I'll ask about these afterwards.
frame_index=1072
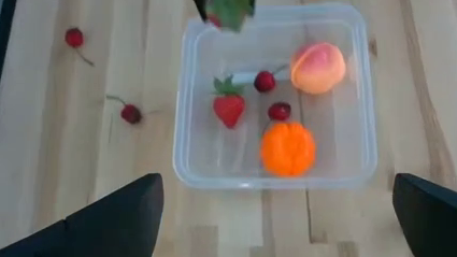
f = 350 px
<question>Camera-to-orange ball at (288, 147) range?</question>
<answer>316 mm.</answer>
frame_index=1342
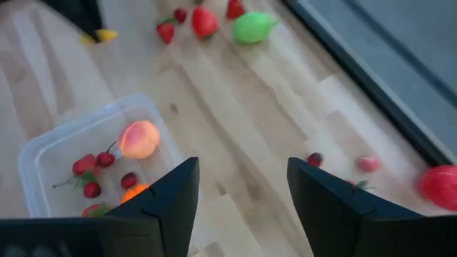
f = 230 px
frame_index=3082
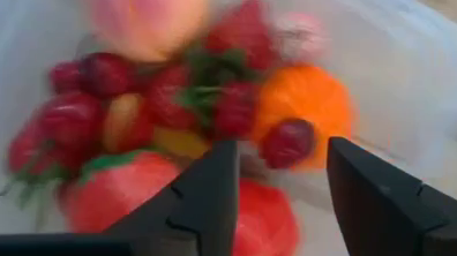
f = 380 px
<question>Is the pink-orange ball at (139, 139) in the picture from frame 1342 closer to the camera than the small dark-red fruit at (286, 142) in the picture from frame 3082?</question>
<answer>No.</answer>
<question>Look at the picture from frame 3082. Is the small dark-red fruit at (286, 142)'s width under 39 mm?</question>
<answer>Yes.</answer>
